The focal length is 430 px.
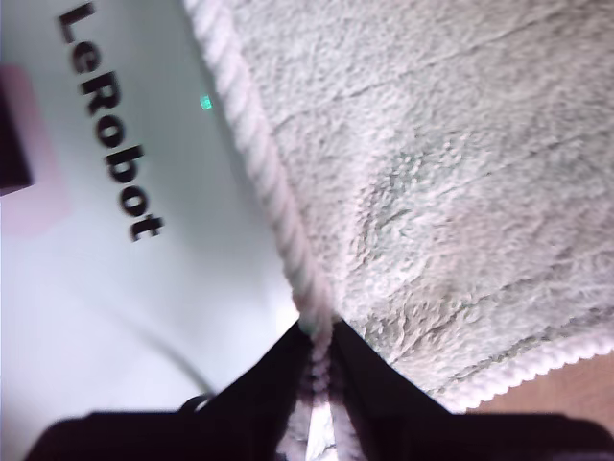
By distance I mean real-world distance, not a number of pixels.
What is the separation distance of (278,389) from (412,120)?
0.118 metres

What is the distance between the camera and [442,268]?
0.170 meters

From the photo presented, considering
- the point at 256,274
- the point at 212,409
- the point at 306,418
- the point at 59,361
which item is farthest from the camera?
the point at 59,361

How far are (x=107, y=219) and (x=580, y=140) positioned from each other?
0.697 feet

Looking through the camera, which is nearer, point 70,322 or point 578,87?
point 578,87

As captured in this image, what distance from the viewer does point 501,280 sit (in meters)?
0.170

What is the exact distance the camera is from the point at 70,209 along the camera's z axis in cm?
22.7

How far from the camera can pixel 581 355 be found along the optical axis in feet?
0.552

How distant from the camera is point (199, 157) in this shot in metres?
0.203

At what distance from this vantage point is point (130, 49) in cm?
20.1

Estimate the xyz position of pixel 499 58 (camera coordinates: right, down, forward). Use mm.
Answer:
(67, -63, 157)

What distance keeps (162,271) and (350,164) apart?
0.375 ft

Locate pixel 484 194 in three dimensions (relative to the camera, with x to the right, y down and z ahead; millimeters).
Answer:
(65, -15, 166)

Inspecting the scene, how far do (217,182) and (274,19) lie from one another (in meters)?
0.075

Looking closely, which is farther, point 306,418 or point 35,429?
point 35,429

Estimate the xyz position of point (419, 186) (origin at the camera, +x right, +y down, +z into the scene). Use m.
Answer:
(0.041, -0.018, 0.166)

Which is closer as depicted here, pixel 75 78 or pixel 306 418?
pixel 306 418

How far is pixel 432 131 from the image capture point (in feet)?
0.542

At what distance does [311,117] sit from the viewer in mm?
166

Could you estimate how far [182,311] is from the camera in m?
0.221

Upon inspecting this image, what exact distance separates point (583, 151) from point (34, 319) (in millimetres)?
282

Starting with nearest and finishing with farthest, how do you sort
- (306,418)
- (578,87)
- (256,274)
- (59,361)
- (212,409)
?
1. (212,409)
2. (306,418)
3. (578,87)
4. (256,274)
5. (59,361)

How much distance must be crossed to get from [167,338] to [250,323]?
48 millimetres
